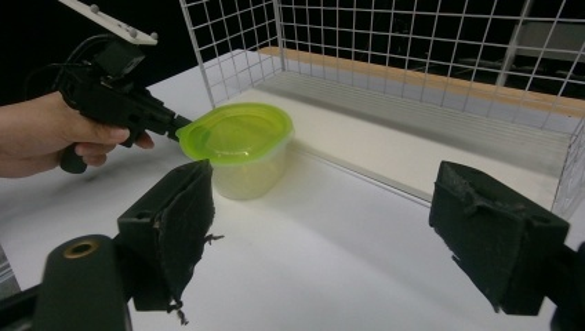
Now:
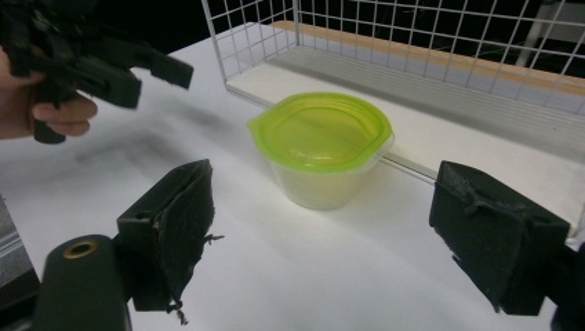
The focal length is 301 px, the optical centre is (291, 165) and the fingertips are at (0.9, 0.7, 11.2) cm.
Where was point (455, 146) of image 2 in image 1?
[431, 163]
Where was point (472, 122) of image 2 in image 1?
[447, 139]
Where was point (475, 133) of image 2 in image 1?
[449, 149]
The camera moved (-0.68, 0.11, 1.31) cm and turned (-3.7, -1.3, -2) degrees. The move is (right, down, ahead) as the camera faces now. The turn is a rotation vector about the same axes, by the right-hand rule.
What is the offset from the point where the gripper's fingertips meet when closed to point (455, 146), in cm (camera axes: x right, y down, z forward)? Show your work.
In image 1: (431, 163)
Lens distortion: small
With the camera's turn undone = (431, 163) rotated by (3.7, 1.3, 2) degrees = (440, 148)
Parallax in x = 440 - 455 = -15 px
Pixels from centre = 440 - 291 = 149 px
Depth = (focal length * move right - pixels from centre * move ahead) / parallax = (301 * (-0.68) - 149 * 1.31) / (-15) = (-204.68 - 195.19) / (-15) = -399.87 / (-15) = 26.7 cm
Right of the camera: about 14.7 cm
Down from the camera: about -1.6 cm
From the fingertips = (right, down, depth) - fingertips = (14.7, -1.6, 26.7) - (0.9, 0.7, 11.2) = (13.8, -2.3, 15.5) cm
If I closed now, would that point be between the fingertips? no
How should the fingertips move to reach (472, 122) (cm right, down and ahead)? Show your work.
In image 1: (447, 139)
Lens distortion: small
With the camera's turn undone = (447, 139) rotated by (3.7, 1.3, 2) degrees = (458, 125)
Parallax in x = 458 - 472 = -14 px
Pixels from centre = 458 - 291 = 167 px
Depth = (focal length * move right - pixels from centre * move ahead) / parallax = (301 * (-0.68) - 167 * 1.31) / (-14) = (-204.68 - 218.77) / (-14) = -423.45 / (-14) = 30.2 cm
Right of the camera = (x - centre x) * depth / focal length = (472 - 291) * 30.2 / 301 = 18.2 cm
Down from the camera = (y - centre y) * depth / focal length = (122 - 165) * 30.2 / 301 = -4.3 cm
From the fingertips = (right, down, depth) - fingertips = (18.2, -4.3, 30.2) - (0.9, 0.7, 11.2) = (17.3, -5.0, 19.0) cm
If I closed now, would that point be between the fingertips? no
